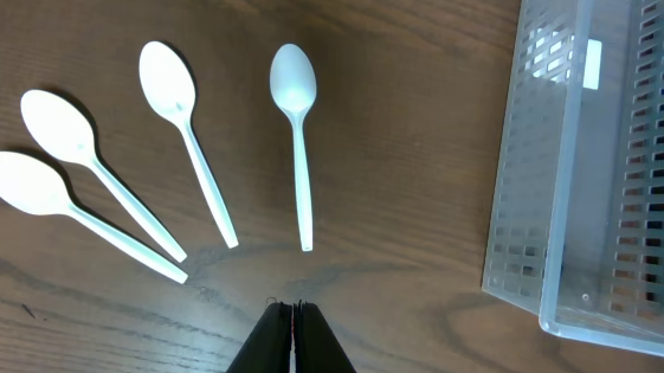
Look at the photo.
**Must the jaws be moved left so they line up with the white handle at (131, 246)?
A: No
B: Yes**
B

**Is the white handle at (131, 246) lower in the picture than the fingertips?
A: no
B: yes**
A

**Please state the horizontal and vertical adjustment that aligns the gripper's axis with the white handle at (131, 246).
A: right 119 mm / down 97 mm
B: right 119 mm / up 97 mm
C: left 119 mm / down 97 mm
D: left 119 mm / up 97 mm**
C

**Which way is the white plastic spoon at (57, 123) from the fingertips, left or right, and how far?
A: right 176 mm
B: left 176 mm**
B

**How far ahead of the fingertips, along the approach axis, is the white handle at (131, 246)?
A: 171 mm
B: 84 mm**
A

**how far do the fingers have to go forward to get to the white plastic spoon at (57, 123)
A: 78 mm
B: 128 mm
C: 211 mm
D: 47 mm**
C

